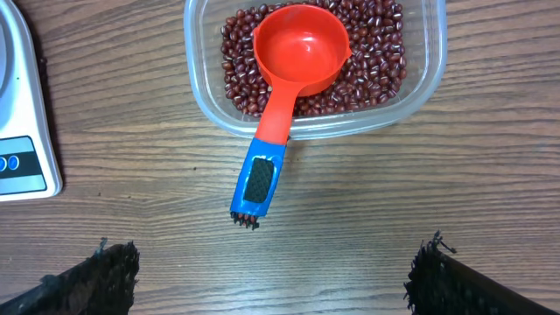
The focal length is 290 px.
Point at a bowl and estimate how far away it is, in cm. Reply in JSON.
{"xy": [418, 29], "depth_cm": 17.9}
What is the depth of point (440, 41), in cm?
16.3
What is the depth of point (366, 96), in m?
0.21
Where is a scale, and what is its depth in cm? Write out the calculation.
Pixel: (30, 174)
Opposite edges: (31, 36), (31, 198)
Size in the image = 198 - 36 = 162 px
Real size ≈ 15.7 cm
Depth = focal length · real size / size in the image = 290 · 15.7 / 162 = 28.1 cm
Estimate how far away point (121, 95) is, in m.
0.27
